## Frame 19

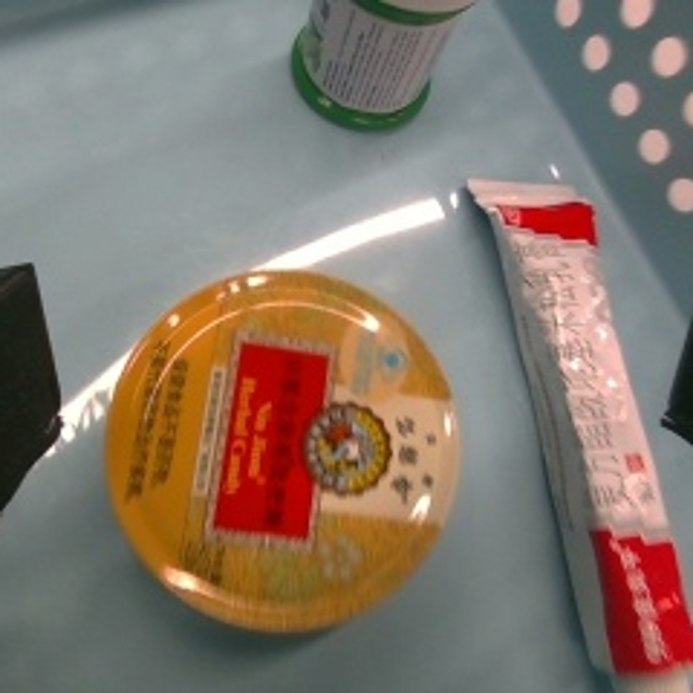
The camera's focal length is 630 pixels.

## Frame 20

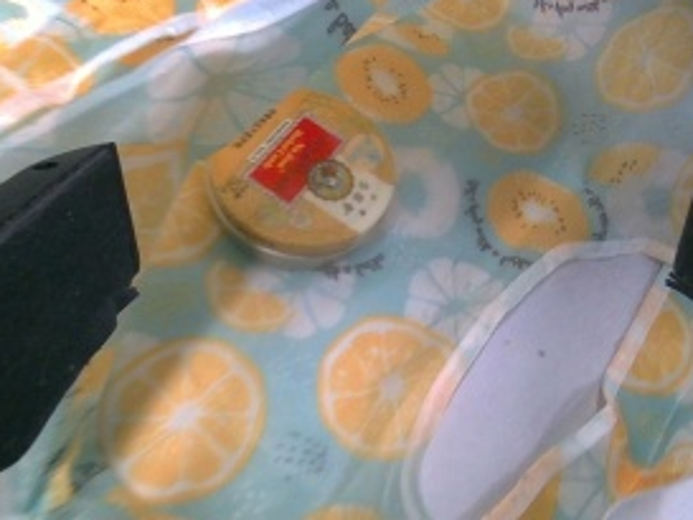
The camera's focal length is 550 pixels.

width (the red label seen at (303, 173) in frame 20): 1.6 cm.
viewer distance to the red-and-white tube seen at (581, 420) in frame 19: 14.1 cm.
